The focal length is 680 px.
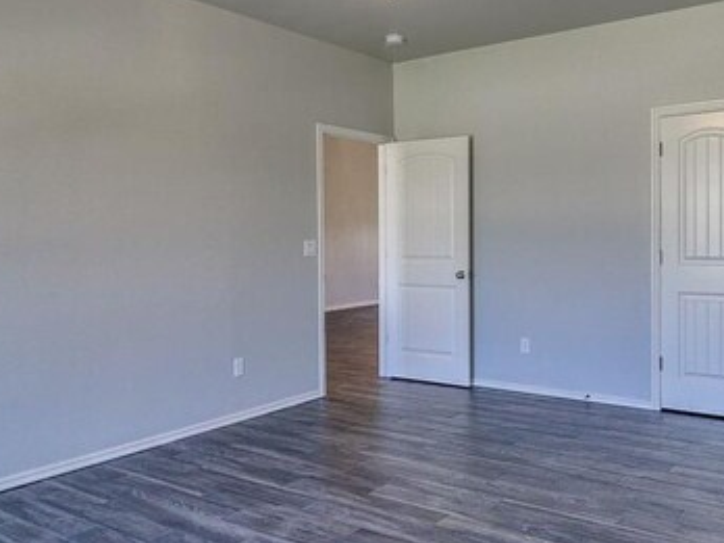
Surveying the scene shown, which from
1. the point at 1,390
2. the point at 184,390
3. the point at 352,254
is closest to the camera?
the point at 1,390

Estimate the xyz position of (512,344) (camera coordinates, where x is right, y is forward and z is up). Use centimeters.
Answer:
(123, 541, -58)

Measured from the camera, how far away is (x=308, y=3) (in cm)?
447

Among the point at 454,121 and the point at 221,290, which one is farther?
the point at 454,121

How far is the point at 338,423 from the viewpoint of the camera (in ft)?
15.4

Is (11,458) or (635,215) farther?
(635,215)

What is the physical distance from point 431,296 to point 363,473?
2336 millimetres

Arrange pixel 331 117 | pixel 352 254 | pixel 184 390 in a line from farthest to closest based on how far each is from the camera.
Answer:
pixel 352 254 > pixel 331 117 > pixel 184 390

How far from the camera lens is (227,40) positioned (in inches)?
186

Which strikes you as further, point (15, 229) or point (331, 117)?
point (331, 117)

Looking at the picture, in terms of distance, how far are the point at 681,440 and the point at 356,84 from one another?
3.68 metres

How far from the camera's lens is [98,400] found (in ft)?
13.5

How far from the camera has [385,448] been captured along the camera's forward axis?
13.5 feet

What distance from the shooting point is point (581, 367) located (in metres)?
5.03

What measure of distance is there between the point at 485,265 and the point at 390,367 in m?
1.30

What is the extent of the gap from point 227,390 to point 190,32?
2363 millimetres

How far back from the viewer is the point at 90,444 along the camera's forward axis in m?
4.07

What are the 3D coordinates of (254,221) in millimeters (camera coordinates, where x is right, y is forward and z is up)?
(-731, 4908, 356)

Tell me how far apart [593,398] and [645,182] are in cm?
164

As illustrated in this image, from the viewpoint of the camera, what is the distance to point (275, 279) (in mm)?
5064

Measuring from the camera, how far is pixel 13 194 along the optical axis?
146 inches

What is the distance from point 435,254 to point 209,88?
2.26m

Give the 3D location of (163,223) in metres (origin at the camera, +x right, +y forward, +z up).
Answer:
(-1.20, 4.37, 0.30)
